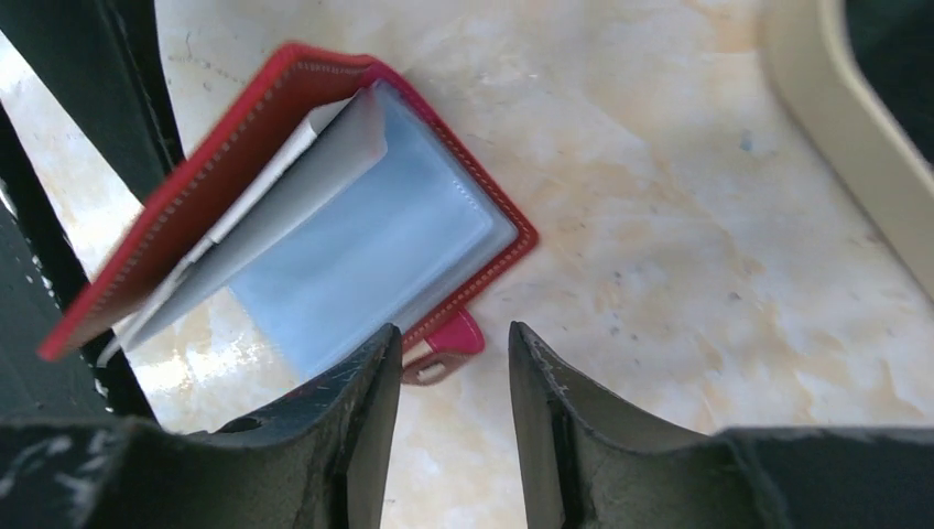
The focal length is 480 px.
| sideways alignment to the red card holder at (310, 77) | 1.2 inches to the left |
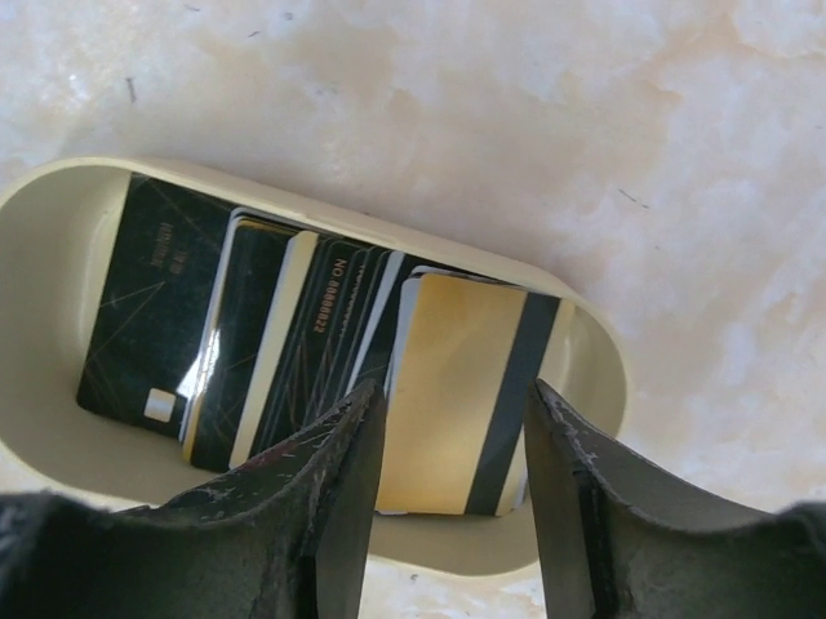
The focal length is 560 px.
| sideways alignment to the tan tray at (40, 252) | 5.0 inches to the left |
